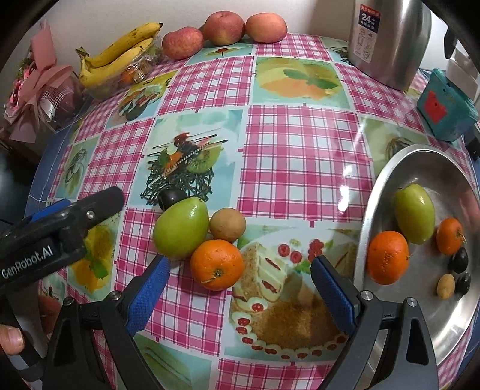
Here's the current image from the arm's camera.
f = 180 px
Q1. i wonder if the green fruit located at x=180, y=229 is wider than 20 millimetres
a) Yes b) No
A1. a) Yes

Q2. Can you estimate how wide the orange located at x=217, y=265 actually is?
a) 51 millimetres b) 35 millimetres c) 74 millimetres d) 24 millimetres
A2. b) 35 millimetres

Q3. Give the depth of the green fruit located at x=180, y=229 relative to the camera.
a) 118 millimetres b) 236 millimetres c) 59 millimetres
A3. a) 118 millimetres

